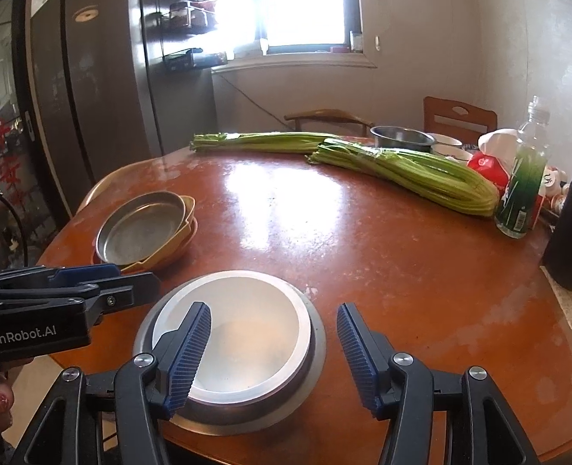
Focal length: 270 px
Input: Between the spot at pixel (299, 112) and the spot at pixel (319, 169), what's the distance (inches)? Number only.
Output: 38.9
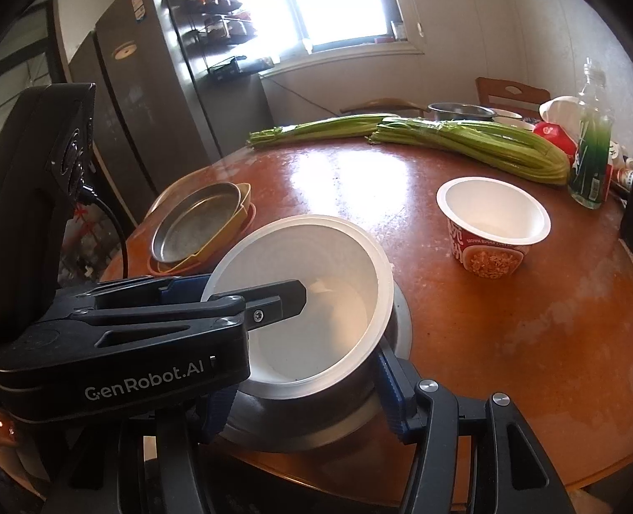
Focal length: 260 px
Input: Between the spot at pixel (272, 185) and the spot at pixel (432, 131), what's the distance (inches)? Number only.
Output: 12.1
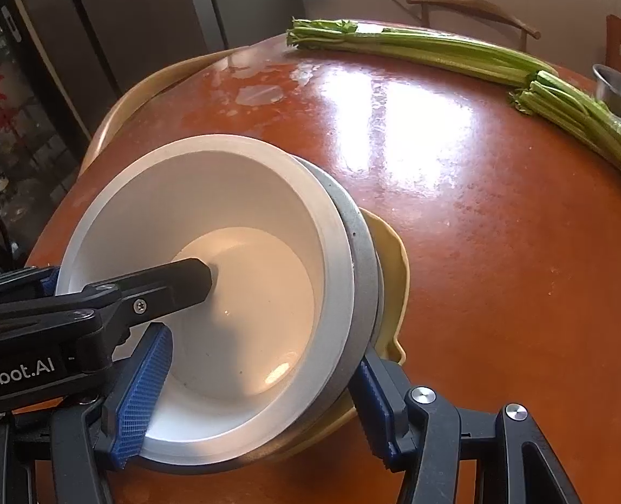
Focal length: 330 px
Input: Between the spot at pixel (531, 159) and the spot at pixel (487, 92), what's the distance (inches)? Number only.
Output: 5.3
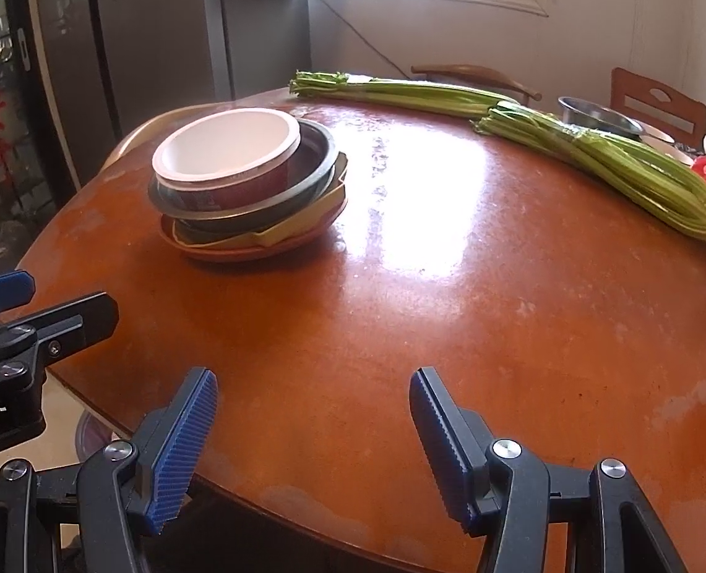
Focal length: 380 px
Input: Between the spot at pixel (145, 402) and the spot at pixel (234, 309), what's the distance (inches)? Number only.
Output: 3.4
